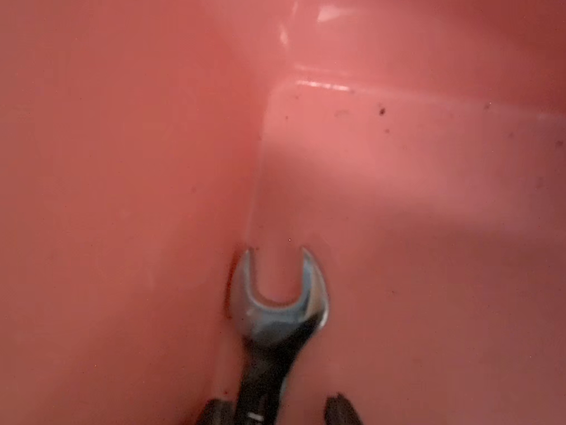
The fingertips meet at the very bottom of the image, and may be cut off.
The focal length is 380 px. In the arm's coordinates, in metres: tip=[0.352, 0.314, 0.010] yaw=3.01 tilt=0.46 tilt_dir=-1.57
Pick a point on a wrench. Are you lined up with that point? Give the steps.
Wrench: at (277, 330)
Going straight down, the gripper lands at: (269, 421)
Gap right in the image ≈ 0.002 m
Gap up in the image ≈ 0.021 m
Image right, in the arm's axes = (cos(yaw), sin(yaw)) = (cos(3.01), sin(3.01)) = (-0.991, 0.131)
Image up, in the arm's axes = (-sin(yaw), cos(yaw)) = (-0.131, -0.991)
Move = gap right × image right + gap up × image up = 0.002 × (-0.991, 0.131) + 0.021 × (-0.131, -0.991) = (-0.005, -0.021) m
New position = tip + move = (0.352, 0.314) + (-0.005, -0.021) = (0.347, 0.293) m
Distance to move = √((-0.005)² + (-0.021)²) = 0.022 m
Lined up (within 0.02 m)? 0.022 ≥ 0.02, so no
